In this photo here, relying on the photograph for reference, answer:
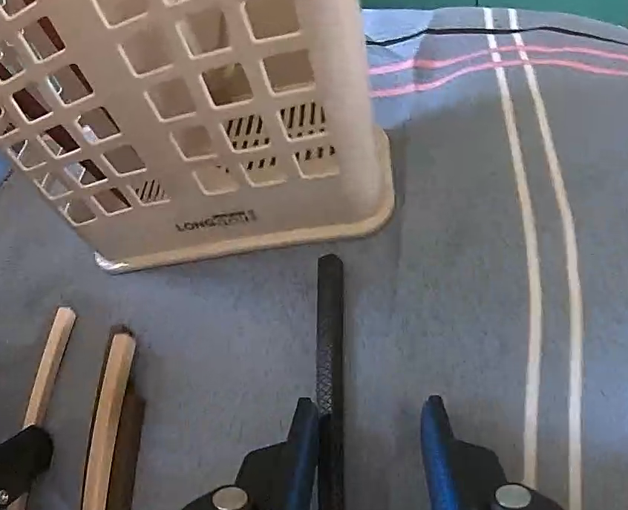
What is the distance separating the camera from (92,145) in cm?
13.5

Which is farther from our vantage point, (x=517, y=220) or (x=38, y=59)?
(x=517, y=220)

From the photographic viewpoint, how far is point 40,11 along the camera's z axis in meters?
0.093

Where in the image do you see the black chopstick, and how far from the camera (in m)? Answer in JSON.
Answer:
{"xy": [330, 349], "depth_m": 0.138}

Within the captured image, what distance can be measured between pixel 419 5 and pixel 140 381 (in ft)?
3.729

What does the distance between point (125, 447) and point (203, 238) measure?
82 millimetres

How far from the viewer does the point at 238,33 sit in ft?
0.342

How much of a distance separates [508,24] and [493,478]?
0.211 m

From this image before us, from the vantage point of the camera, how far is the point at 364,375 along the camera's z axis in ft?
0.431

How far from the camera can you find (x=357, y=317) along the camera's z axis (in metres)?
0.143

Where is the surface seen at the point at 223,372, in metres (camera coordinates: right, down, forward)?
(-0.030, 0.038, 0.144)

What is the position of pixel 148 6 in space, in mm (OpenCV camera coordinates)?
(-43, -62, 96)

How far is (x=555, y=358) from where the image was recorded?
0.116 metres

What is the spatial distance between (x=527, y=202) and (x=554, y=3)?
1.083 metres

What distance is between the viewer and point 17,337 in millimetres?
174

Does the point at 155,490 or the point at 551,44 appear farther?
the point at 551,44

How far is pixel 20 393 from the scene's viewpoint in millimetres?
158

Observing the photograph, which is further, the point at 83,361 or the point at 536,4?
the point at 536,4
